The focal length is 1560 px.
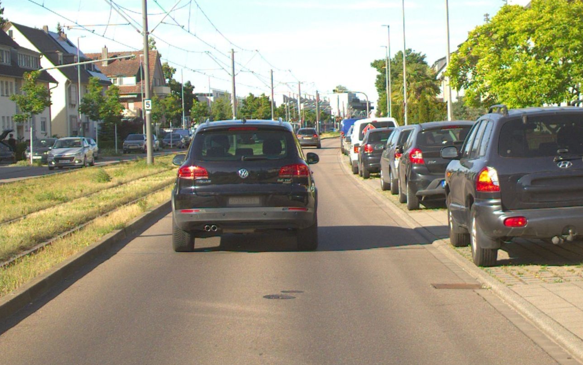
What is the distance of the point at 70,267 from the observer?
1727cm

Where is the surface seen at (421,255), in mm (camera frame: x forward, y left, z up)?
(19053, -1585, -884)

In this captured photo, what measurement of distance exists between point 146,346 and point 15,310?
1.76 metres

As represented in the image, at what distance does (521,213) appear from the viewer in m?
15.9

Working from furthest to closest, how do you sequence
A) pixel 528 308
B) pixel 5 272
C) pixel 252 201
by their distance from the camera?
pixel 252 201 > pixel 5 272 > pixel 528 308

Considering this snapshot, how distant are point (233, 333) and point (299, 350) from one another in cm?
95

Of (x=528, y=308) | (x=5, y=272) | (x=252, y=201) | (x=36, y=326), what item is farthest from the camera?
(x=252, y=201)

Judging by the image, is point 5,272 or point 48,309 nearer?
point 48,309

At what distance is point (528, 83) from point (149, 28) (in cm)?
2078

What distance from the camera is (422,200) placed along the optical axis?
88.6ft

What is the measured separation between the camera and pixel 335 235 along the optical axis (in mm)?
22615

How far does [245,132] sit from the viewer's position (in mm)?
18958

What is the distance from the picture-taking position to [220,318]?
13.1 metres

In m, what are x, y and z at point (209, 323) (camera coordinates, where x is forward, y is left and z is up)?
(12.68, 0.67, -1.14)

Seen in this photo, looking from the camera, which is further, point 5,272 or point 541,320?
point 5,272

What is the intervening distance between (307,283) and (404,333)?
379 cm

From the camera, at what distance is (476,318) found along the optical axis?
12980 millimetres

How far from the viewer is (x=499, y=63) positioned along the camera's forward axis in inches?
1813

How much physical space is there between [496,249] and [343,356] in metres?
5.77

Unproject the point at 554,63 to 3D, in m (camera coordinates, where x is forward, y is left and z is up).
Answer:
(44.98, -7.62, 3.41)

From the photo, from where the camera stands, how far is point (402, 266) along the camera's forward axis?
17807mm

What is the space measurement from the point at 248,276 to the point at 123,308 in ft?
10.2

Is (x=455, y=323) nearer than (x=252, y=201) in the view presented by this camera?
Yes
